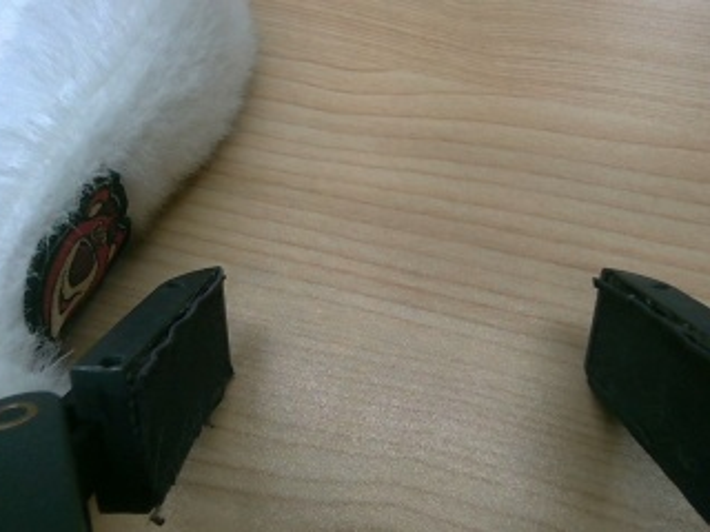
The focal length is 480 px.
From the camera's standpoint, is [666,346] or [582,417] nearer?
[666,346]

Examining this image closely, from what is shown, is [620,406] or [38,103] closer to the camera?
[620,406]

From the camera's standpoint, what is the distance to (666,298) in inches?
3.09

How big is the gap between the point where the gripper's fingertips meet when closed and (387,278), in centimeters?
2.4

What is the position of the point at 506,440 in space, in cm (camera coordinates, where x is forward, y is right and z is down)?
(11.4, 3.6, 4.2)

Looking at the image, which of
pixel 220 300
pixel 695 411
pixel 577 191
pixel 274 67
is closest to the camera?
pixel 695 411

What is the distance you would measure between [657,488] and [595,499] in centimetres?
1.5

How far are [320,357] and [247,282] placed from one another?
0.03 m

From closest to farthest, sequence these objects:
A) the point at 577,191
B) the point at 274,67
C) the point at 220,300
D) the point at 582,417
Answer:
1. the point at 220,300
2. the point at 582,417
3. the point at 577,191
4. the point at 274,67

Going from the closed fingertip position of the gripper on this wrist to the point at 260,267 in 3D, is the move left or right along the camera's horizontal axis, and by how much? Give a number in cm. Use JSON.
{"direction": "left", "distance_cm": 3.8}

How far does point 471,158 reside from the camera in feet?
0.51

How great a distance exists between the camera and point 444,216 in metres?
0.14

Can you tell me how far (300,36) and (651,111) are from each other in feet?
0.42

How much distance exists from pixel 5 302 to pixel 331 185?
0.09 meters

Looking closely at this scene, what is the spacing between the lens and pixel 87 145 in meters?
0.12

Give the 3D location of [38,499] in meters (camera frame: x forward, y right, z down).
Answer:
(0.048, -0.031, 0.023)

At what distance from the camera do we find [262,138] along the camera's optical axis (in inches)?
6.38

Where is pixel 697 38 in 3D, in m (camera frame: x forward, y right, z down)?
(0.178, 0.129, -0.086)

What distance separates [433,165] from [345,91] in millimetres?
45

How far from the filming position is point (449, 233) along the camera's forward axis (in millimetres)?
141

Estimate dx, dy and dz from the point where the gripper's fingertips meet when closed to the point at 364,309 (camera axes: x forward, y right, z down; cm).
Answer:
(2.0, -0.8, 0.5)

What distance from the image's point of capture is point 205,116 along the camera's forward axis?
14.8 cm

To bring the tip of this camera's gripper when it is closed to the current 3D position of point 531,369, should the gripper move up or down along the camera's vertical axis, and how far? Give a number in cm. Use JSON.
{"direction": "down", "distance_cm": 2.0}

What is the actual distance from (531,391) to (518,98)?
0.334ft

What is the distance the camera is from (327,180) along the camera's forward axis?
153 millimetres

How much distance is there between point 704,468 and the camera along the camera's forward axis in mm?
66

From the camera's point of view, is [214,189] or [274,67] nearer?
[214,189]
